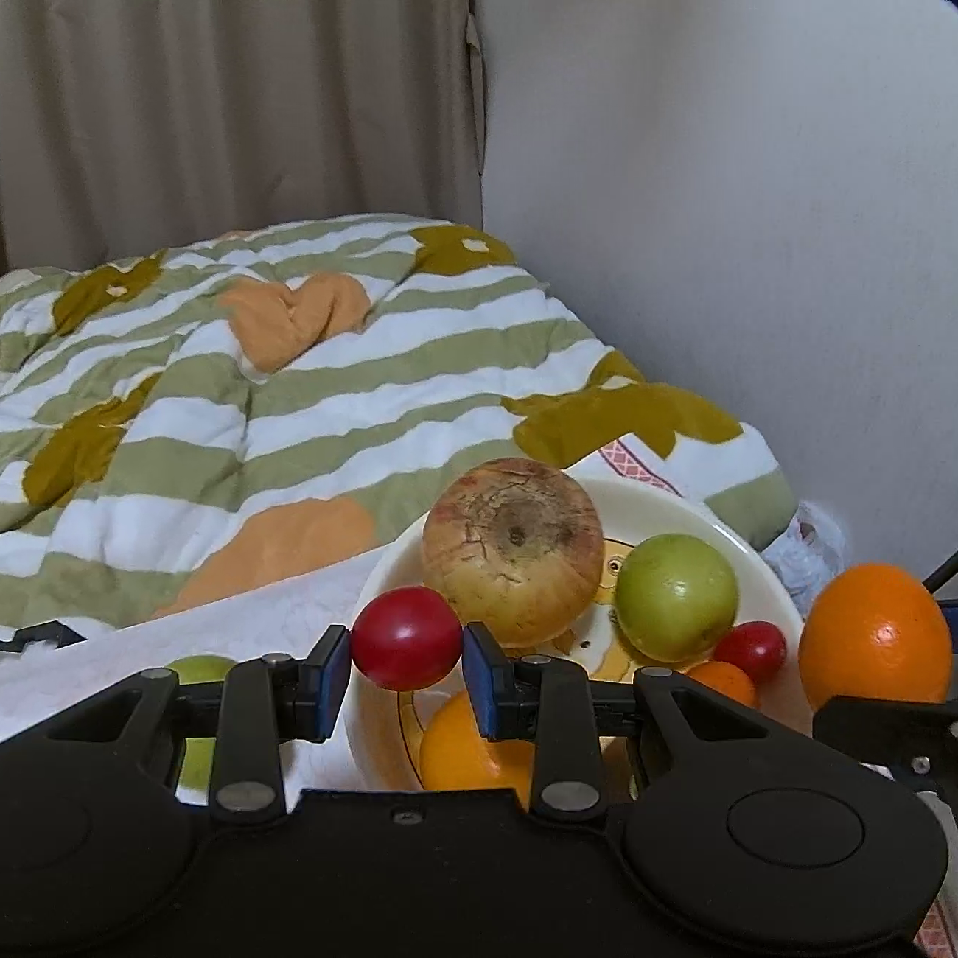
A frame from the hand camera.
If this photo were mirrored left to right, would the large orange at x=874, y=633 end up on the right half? No.
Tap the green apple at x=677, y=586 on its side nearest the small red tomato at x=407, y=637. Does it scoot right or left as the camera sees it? Right.
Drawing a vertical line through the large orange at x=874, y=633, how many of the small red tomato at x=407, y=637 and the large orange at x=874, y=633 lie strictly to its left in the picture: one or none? One.
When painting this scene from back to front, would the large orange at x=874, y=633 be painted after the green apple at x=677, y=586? Yes.
